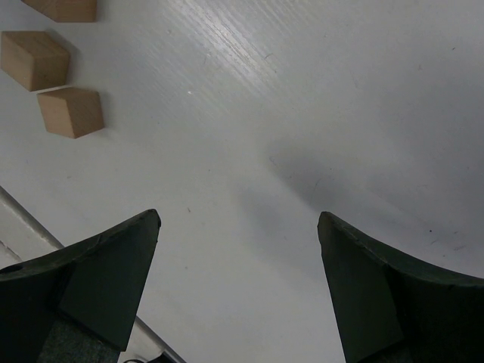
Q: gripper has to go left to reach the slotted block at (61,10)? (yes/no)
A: Yes.
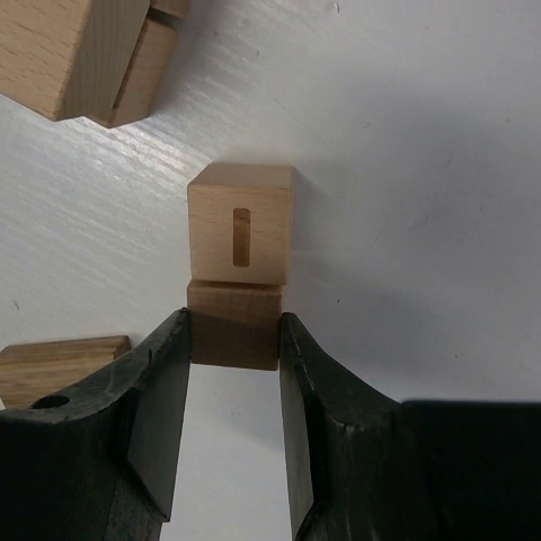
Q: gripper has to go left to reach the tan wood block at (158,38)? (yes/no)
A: Yes.
